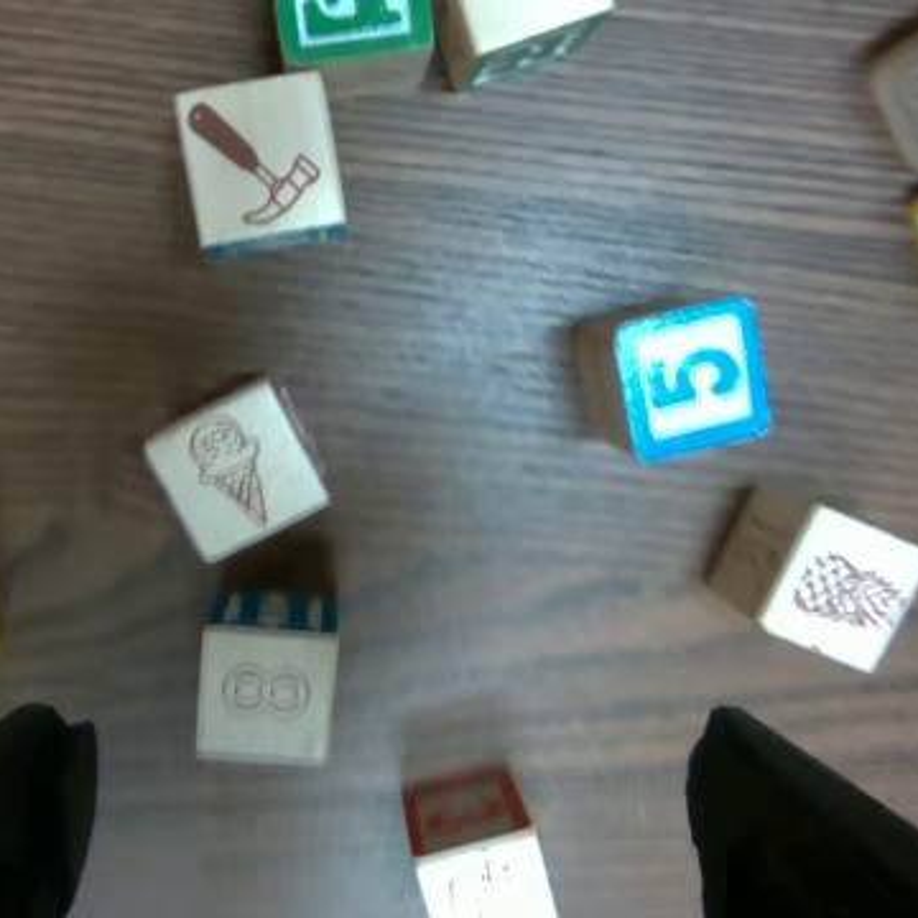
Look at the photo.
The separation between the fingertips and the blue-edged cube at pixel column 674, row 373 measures 0.116 m.
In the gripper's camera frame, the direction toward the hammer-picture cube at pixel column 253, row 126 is up.
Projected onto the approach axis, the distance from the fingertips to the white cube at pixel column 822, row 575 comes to 0.083 m.
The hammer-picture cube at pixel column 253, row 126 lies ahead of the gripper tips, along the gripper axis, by 0.106 m.
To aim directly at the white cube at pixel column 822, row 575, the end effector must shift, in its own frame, down.
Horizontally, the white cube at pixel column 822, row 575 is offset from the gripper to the right.
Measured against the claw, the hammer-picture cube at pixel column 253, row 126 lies left.
